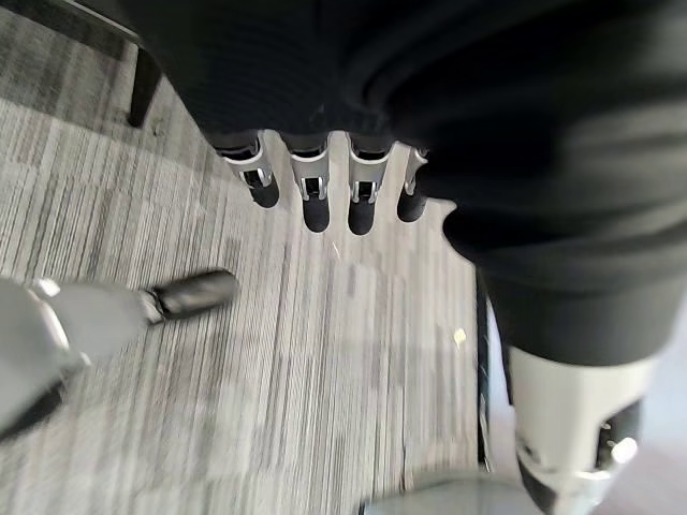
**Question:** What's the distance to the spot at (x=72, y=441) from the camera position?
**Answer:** 46.5 cm

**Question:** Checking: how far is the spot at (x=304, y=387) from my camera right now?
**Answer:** 69.4 cm

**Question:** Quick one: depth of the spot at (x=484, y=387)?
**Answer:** 107.8 cm

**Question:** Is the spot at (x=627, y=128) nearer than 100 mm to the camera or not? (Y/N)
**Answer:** Y

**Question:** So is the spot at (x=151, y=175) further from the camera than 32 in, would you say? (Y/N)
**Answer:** N

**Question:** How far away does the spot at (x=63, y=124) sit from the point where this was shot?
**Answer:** 49.7 cm

